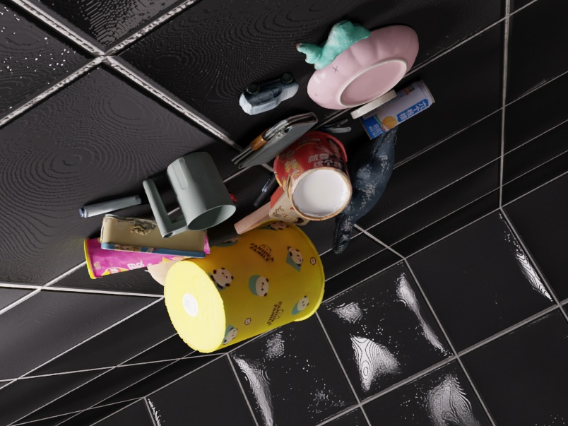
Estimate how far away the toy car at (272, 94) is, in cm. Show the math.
Edge pixels: (239, 104), (298, 84)
Real size parallel to the image plane ~ 9.1 cm
Apparent size = sqrt((298 - 239)**2 + (104 - 84)**2) = 62 px
Focal length ~ 650 px
Distance from the camera = focal length * real size / apparent size = 650 * 9.1 / 62 = 95.4 cm
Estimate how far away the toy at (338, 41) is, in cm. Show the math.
Edge pixels: (305, 61), (366, 28)
Real size parallel to the image plane ~ 9.5 cm
Apparent size = sqrt((366 - 305)**2 + (61 - 28)**2) = 69 px
Distance from the camera = focal length * real size / apparent size = 650 * 9.5 / 69 = 89.5 cm
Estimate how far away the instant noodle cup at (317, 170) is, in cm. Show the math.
Edge pixels: (314, 130), (314, 221)
Real size parallel to the image plane ~ 16.0 cm
Apparent size = 221 - 130 = 91 px
Distance from the camera = focal length * real size / apparent size = 650 * 16.0 / 91 = 114.3 cm
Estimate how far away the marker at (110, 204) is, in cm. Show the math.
Edge pixels: (79, 213), (142, 199)
Real size parallel to the image plane ~ 10.5 cm
Apparent size = sqrt((142 - 79)**2 + (213 - 199)**2) = 65 px
Distance from the camera = focal length * real size / apparent size = 650 * 10.5 / 65 = 105.0 cm
